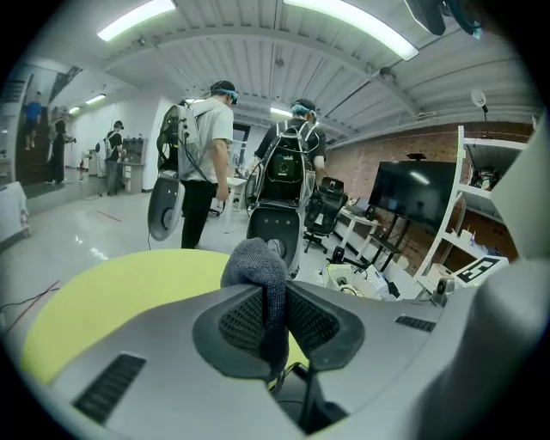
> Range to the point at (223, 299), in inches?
2.7 inches
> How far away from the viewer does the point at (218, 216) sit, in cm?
247.0 centimetres
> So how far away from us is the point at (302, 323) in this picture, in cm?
7.9 centimetres
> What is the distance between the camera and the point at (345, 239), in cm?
196.3 centimetres
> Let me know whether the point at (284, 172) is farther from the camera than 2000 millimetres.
no
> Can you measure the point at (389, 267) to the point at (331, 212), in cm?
131.0 centimetres
